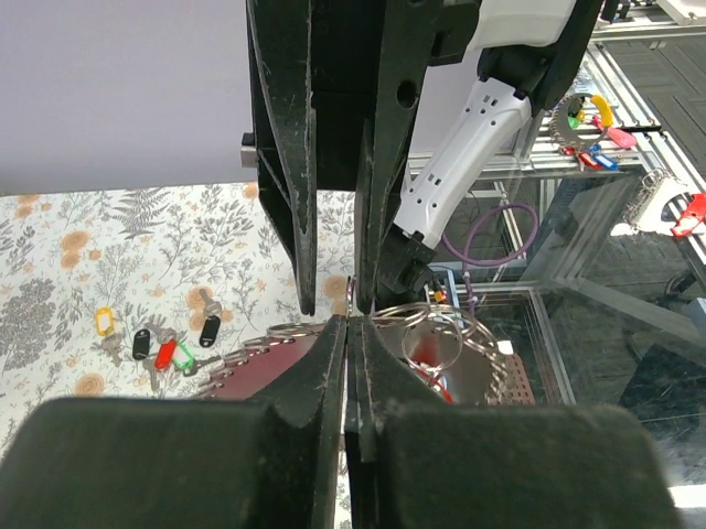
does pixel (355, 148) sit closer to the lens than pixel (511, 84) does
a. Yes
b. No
a
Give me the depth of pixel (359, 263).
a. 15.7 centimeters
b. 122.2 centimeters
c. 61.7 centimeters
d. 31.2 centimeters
a
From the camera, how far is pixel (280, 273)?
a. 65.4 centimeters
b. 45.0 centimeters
a
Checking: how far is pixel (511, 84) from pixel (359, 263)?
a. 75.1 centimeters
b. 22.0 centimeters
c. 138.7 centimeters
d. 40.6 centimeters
d
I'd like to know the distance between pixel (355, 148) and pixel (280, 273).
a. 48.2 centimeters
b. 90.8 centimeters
a
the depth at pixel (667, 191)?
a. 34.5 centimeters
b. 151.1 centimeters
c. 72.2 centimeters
c
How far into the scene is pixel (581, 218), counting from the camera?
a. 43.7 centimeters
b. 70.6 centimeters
b
